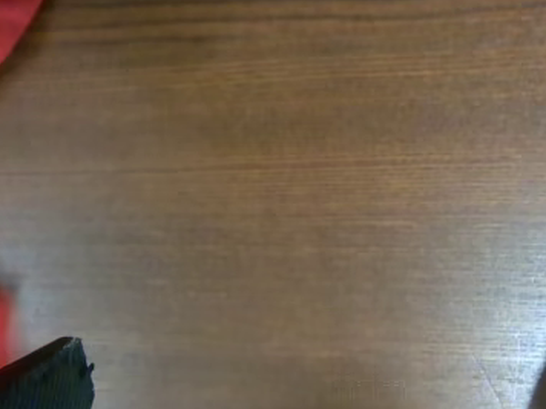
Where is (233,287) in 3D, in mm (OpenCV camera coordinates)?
(-21, 47, 287)

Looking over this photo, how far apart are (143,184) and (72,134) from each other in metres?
0.05

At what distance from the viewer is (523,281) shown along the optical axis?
252 millimetres

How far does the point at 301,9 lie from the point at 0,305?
25.1 centimetres

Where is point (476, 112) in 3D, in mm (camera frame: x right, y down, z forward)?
(103, -46, 241)

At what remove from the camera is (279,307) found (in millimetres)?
284

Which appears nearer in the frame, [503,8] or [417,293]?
[503,8]

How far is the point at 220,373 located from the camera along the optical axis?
0.30m

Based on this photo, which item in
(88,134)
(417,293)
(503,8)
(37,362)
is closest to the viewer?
(37,362)

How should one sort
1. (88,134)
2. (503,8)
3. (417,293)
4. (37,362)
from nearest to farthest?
(37,362), (503,8), (417,293), (88,134)

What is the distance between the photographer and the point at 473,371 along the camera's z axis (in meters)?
0.27

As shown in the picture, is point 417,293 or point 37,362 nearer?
point 37,362

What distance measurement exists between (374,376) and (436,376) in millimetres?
34

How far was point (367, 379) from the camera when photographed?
28.1 centimetres

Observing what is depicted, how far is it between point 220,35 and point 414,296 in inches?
6.83

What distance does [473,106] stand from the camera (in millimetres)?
240

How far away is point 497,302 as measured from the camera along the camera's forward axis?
0.843ft

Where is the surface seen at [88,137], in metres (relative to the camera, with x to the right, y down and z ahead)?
(-0.102, -0.038, 0.288)

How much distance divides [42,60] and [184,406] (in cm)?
21.6

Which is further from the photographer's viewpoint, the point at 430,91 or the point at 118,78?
the point at 118,78

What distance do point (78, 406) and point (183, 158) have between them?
0.626 feet

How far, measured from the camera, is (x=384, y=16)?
0.790ft

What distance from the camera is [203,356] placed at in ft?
0.98
